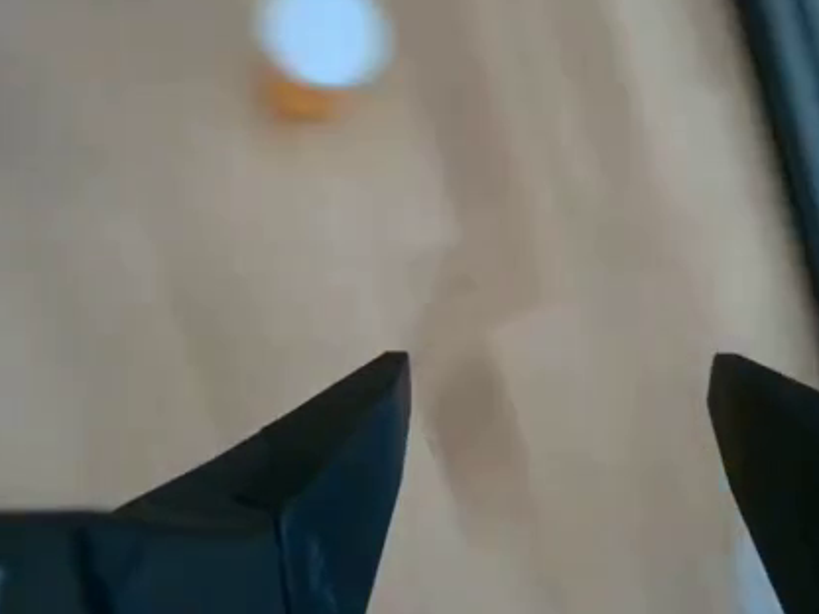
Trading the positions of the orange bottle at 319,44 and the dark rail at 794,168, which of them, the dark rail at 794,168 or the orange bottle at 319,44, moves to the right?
the orange bottle
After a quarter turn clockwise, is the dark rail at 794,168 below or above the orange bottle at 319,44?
below
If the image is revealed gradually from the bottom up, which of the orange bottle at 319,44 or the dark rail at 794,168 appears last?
the orange bottle
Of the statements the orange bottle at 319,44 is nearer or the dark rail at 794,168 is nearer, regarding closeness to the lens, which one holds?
the orange bottle is nearer
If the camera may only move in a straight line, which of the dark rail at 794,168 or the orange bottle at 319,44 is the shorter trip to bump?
the orange bottle
